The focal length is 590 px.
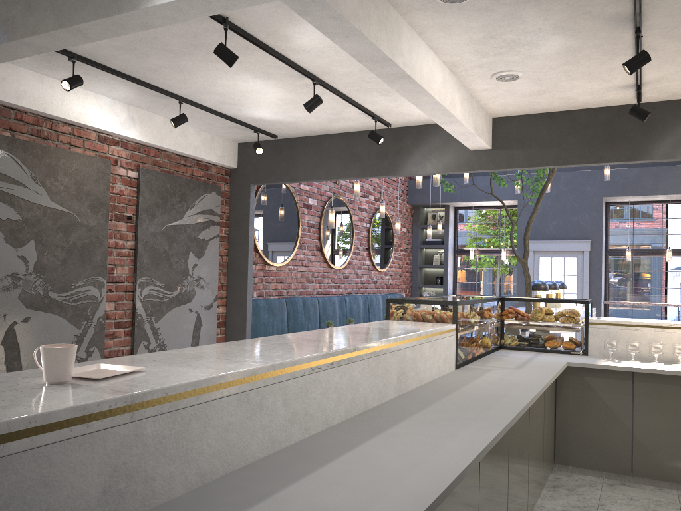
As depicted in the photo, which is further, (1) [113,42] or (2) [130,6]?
(1) [113,42]

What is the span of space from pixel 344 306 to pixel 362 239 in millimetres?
1516

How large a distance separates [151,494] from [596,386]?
378 cm

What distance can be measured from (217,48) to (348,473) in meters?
2.73

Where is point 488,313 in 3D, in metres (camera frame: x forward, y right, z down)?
(4.72, 1.18, 0.42)

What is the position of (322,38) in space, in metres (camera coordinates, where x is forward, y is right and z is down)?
(3.86, -0.12, -1.46)

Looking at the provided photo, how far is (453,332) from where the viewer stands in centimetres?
384

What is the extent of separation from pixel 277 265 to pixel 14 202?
148 inches

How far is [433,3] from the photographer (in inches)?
131

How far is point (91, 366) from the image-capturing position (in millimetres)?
1753

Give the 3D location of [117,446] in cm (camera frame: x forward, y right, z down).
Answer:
(138, -52, 44)

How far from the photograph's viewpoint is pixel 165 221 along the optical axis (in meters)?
6.03

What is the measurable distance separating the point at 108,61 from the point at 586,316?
424cm

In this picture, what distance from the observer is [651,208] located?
1096 cm

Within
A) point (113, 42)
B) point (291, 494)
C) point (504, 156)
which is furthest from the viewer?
point (504, 156)

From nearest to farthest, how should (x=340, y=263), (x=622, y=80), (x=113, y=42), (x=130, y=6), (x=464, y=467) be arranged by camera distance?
(x=464, y=467), (x=130, y=6), (x=113, y=42), (x=622, y=80), (x=340, y=263)

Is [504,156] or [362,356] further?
[504,156]

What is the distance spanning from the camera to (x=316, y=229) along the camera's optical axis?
894cm

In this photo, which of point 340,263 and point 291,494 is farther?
point 340,263

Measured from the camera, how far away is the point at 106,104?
5287 mm

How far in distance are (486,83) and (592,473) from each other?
3.09 metres

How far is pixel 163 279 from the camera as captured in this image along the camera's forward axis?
601 centimetres

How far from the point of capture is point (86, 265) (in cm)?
518
